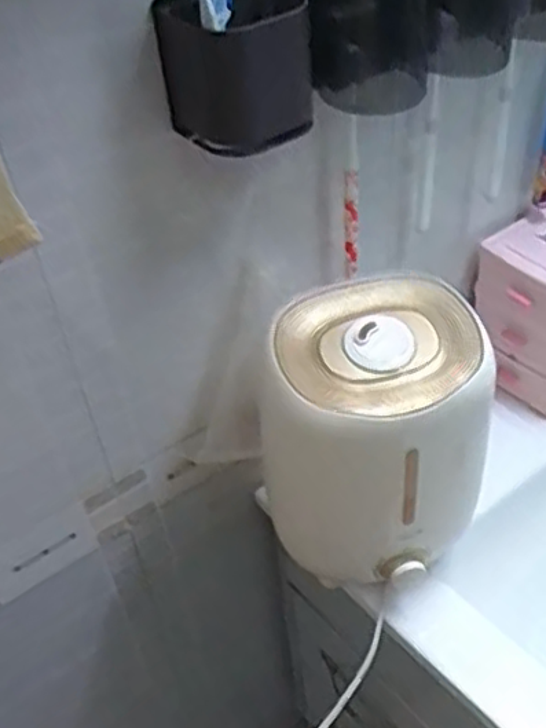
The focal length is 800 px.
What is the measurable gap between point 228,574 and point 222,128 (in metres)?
0.495

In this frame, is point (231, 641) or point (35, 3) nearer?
point (35, 3)

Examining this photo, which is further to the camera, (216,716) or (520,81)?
(216,716)

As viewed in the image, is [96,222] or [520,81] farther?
[520,81]

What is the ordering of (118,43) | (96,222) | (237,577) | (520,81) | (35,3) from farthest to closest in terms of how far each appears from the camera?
(237,577), (520,81), (96,222), (118,43), (35,3)

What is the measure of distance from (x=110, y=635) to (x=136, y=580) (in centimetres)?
6.8

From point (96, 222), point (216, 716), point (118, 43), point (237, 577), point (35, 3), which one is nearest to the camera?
point (35, 3)

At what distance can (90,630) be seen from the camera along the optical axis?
73.1cm

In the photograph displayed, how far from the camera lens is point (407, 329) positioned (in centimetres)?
56.3

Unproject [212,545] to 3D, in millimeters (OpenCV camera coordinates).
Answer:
(-60, 181, 787)

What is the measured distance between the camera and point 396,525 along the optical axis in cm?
59.2

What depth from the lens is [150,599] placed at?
76.6 cm

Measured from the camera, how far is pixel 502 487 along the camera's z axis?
0.761m

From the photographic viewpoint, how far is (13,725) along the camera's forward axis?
0.738m

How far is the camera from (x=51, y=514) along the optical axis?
25.06 inches

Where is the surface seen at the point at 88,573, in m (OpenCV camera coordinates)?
(-0.159, 0.181, 0.692)

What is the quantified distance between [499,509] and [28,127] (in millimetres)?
528

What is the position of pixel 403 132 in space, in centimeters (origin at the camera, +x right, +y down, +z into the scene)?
(10.4, -18.0, 64.6)

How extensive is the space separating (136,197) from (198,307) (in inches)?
4.42

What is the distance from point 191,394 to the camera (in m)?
0.667

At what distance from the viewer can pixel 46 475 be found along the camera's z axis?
0.618 meters

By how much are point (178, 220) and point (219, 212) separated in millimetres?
31

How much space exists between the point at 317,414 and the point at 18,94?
0.820ft
